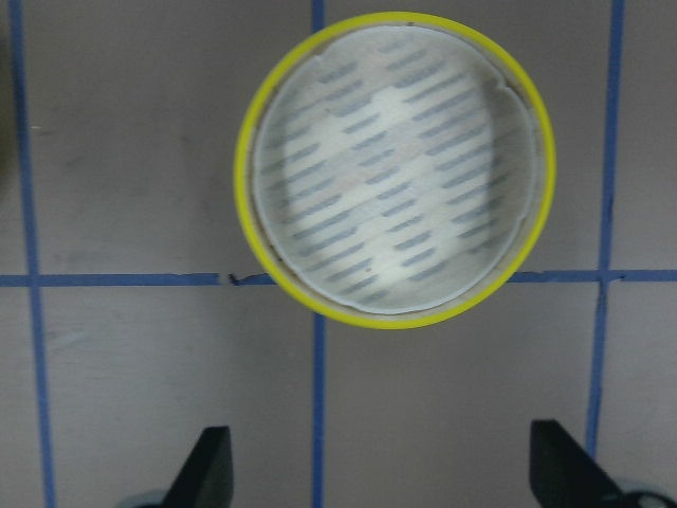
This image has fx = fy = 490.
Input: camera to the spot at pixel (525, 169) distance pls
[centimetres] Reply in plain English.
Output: About 36.6 centimeters.
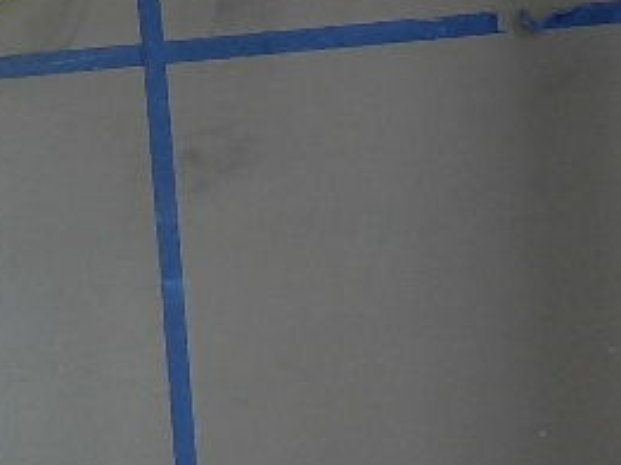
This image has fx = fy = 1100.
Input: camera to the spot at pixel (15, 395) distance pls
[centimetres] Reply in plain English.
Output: About 48.8 centimeters.
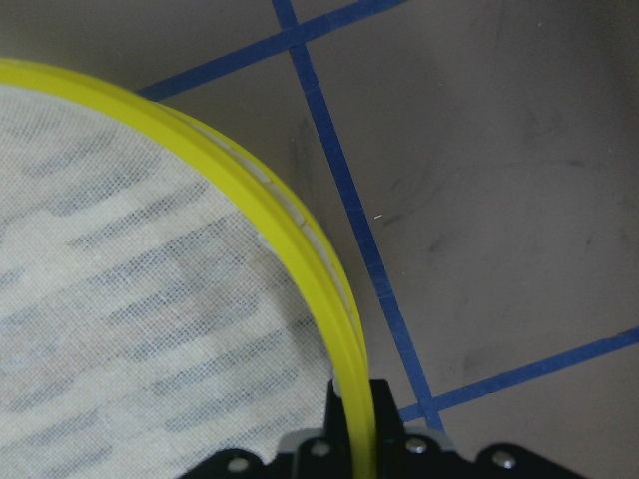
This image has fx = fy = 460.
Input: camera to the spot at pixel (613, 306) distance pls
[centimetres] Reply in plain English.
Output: About 27.9 centimeters.
